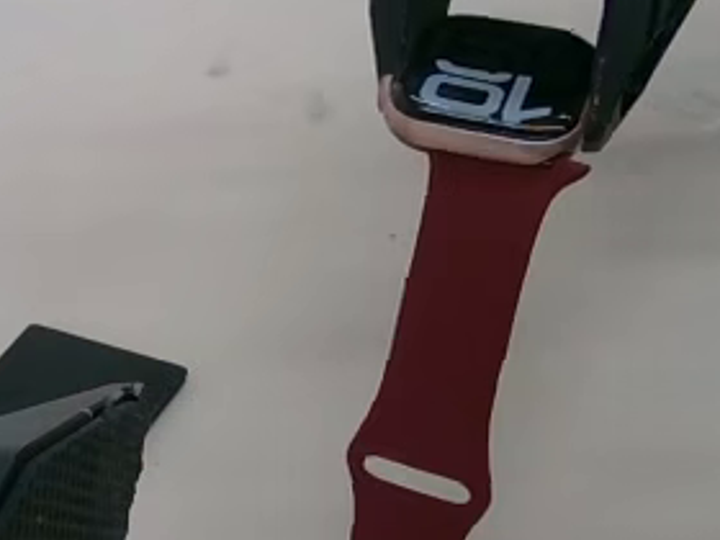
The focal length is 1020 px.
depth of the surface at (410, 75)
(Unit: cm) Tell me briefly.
In camera coordinates, the surface at (410, 75) has a depth of 19.4 cm.
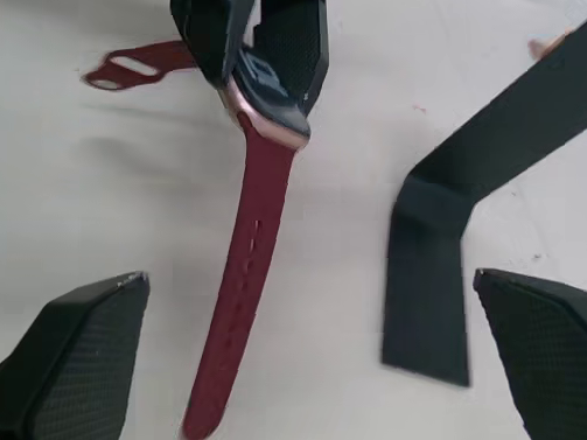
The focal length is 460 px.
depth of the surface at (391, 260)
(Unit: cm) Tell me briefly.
In camera coordinates, the surface at (391, 260) has a depth of 25.9 cm.
